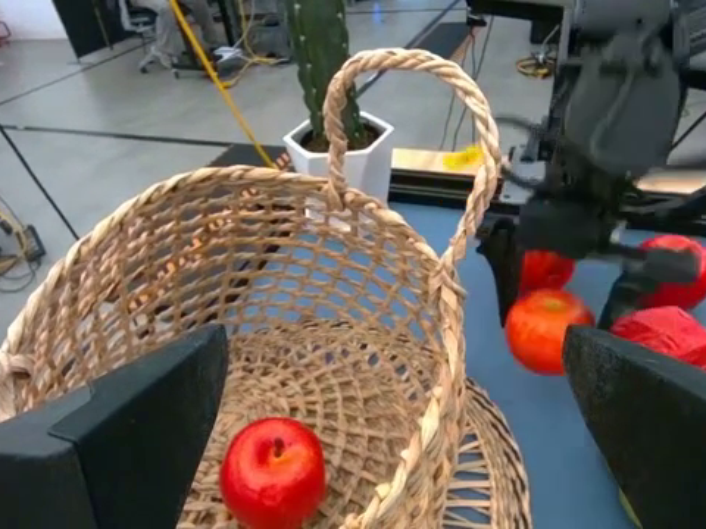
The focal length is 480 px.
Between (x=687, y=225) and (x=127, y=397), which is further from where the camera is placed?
(x=687, y=225)

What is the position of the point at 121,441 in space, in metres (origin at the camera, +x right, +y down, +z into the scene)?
(-0.033, 0.025, 0.067)

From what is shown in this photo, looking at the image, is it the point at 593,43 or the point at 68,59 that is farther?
the point at 68,59

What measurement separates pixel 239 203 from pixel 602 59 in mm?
270

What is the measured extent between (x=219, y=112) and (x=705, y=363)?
3612 millimetres

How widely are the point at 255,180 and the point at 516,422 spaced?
308mm

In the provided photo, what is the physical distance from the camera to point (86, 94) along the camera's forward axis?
4.248 metres

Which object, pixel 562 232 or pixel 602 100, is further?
pixel 562 232

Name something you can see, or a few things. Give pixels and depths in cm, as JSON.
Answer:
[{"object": "table", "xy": [503, 394], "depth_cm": 44.9}]

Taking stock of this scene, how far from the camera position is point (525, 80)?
3.561 metres

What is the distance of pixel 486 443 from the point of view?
0.406 metres

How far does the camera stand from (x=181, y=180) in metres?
0.343

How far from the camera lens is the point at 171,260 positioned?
1.258 ft

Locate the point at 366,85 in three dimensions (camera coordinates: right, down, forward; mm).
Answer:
(102, -1334, 3561)

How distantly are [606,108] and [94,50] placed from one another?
19.968 feet

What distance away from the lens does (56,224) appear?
2.532m

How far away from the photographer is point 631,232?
2.058 ft

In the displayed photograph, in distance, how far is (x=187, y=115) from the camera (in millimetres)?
3590
